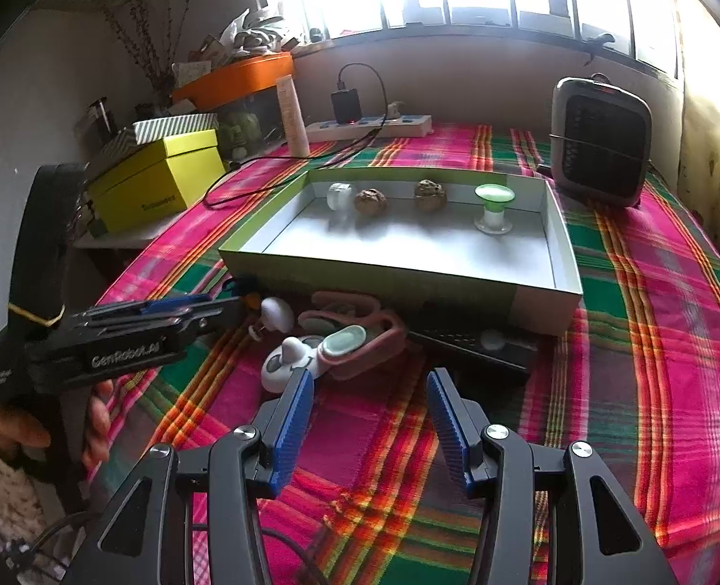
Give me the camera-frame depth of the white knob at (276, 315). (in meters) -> 0.172m
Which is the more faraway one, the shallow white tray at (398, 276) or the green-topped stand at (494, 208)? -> The green-topped stand
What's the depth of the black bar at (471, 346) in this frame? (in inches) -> 5.2in
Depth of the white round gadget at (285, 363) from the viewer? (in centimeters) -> 14.5cm
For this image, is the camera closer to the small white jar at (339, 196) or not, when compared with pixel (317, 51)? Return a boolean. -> True
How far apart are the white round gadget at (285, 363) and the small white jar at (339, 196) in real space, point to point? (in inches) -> 6.9in
